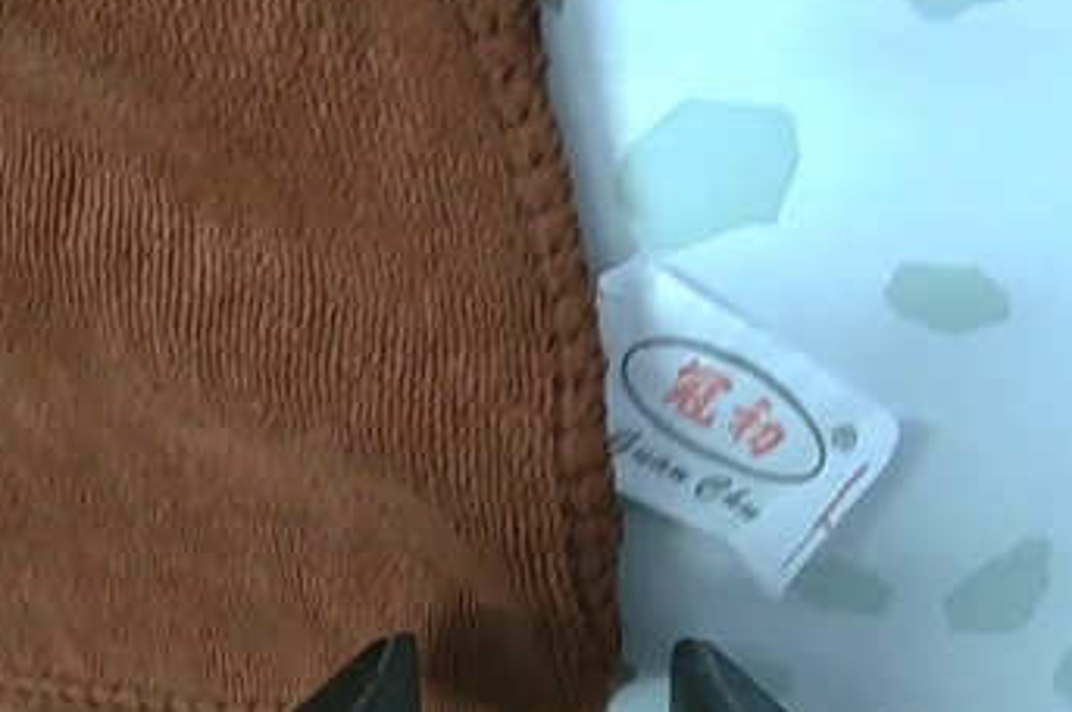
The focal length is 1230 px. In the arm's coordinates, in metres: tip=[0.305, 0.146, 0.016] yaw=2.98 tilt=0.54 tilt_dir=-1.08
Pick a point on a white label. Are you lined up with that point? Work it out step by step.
White label: pixel (739, 438)
Spot straight below the gripper: (552, 653)
Gap right in the image ≈ 0.020 m
Gap up in the image ≈ 0.030 m
Image right, in the arm's axes = (cos(yaw), sin(yaw)) = (cos(2.98), sin(2.98)) = (-0.987, 0.161)
Image up, in the arm's axes = (-sin(yaw), cos(yaw)) = (-0.161, -0.987)
Move = gap right · image right + gap up · image up = 0.020 · (-0.987, 0.161) + 0.030 · (-0.161, -0.987) = (-0.025, -0.026) m
New position = tip + move = (0.305, 0.146) + (-0.025, -0.026) = (0.280, 0.120) m
Distance to move = √((-0.025)² + (-0.026)²) = 0.036 m
Lined up (within 0.02 m)? 0.036 ≥ 0.02, so no
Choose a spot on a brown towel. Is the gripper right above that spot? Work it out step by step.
Brown towel: pixel (60, 291)
Spot straight below the gripper: (552, 653)
Gap right in the image ≈ -0.062 m
Gap up in the image ≈ 0.040 m
Image right, in the arm's axes = (cos(yaw), sin(yaw)) = (cos(2.98), sin(2.98)) = (-0.987, 0.161)
Image up, in the arm's axes = (-sin(yaw), cos(yaw)) = (-0.161, -0.987)
Move = gap right · image right + gap up · image up = -0.062 · (-0.987, 0.161) + 0.040 · (-0.161, -0.987) = (0.055, -0.049) m
New position = tip + move = (0.305, 0.146) + (0.055, -0.049) = (0.360, 0.097) m
Distance to move = √(0.055² + (-0.049)²) = 0.074 m
Lined up (within 0.02 m)? 0.074 ≥ 0.02, so no
